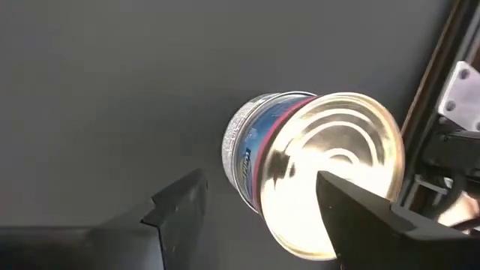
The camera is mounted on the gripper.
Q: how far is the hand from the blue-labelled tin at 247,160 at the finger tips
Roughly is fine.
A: 2 cm.
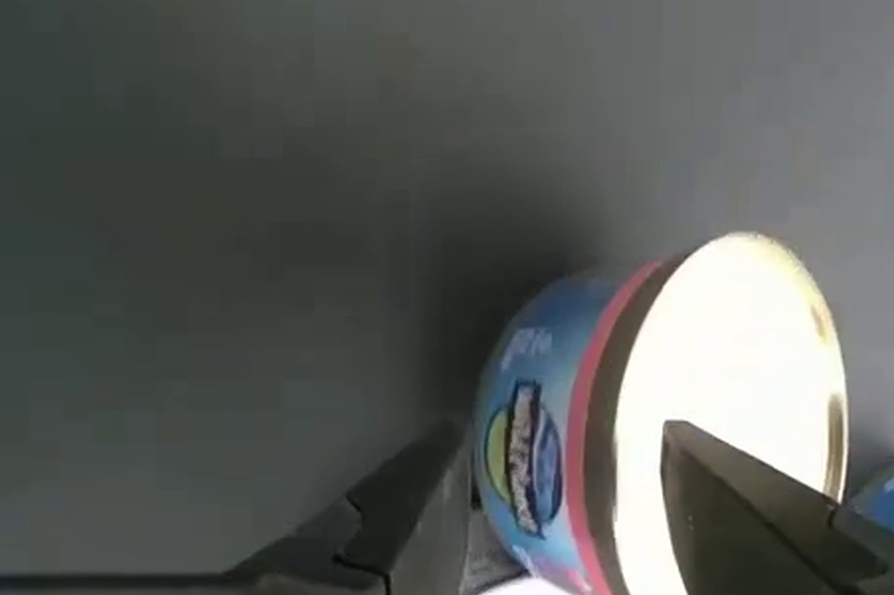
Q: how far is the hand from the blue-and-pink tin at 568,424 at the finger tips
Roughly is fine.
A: 1 cm.
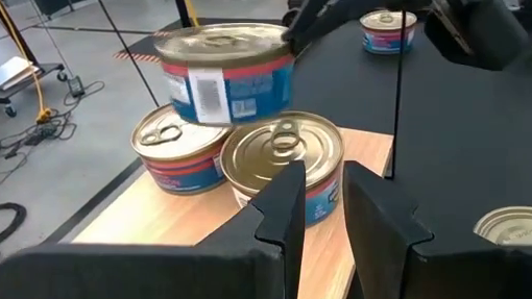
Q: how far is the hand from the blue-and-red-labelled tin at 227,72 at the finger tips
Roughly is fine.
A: 10 cm.
